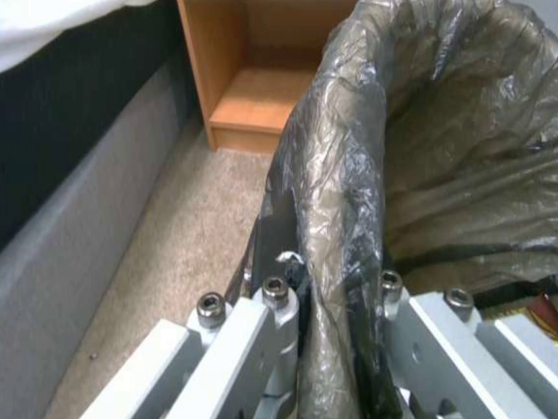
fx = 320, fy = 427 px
Is pixel (290, 157) nearer the camera than pixel (280, 388), or is it the reverse? Answer in a sentence.
Answer: Between pixel (280, 388) and pixel (290, 157), the nearer to the camera turns out to be pixel (280, 388).
If I drew a straight line from pixel (290, 157) to pixel (280, 388), how long would it be, in inches? Answer in a sentence.
Answer: In the real scene, pixel (290, 157) and pixel (280, 388) are separated by 3.1 inches, point to point.
At what distance from the camera does pixel (409, 67) appear, in inches? Answer in a sentence.
Answer: The camera depth at pixel (409, 67) is 6.7 inches.
Where along the depth axis is pixel (330, 163), counting from the camera, in inches? Answer in a sentence.
Answer: The camera is separated from pixel (330, 163) by 4.7 inches.
Judging from the image, how far is pixel (409, 67) from pixel (330, 163), in inches? Answer in a sentence.
Answer: The straight-line distance between pixel (409, 67) and pixel (330, 163) is 3.3 inches.
how far apart pixel (348, 121) and pixel (204, 165)
Use inches. Answer in a sentence.
Answer: The direct distance between pixel (348, 121) and pixel (204, 165) works out to 26.7 inches.
please estimate depth for pixel (348, 121)
Use inches. Answer in a sentence.
Answer: The picture puts pixel (348, 121) at a depth of 4.9 inches.
